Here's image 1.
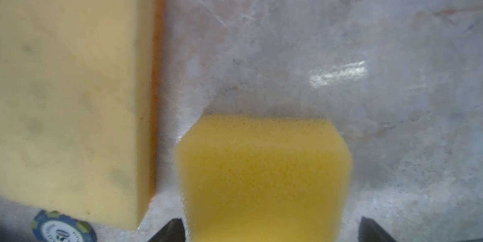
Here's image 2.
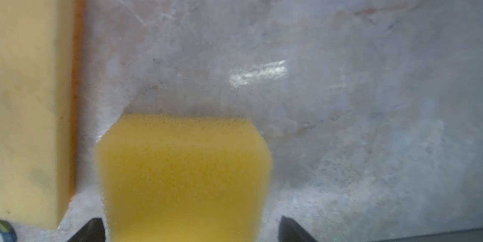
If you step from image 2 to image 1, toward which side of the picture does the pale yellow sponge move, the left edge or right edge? Right edge.
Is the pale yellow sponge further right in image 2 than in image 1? No.
